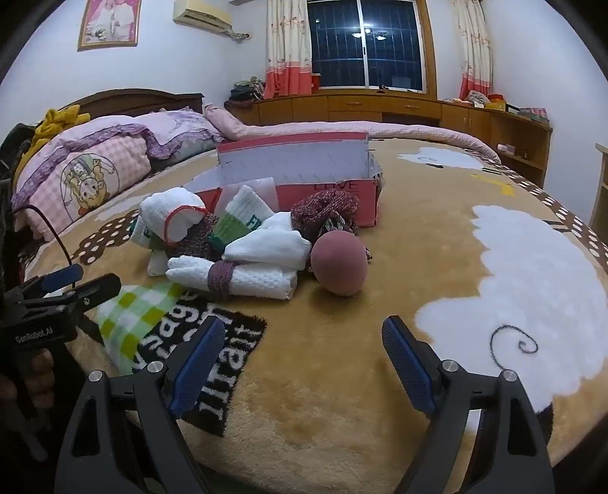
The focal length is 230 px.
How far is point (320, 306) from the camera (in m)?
0.163
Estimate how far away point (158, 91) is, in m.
1.228
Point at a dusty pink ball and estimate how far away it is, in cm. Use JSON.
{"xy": [338, 259], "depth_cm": 14.5}
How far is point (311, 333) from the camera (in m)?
0.144
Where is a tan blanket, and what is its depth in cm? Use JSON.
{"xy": [501, 285], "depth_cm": 14.5}
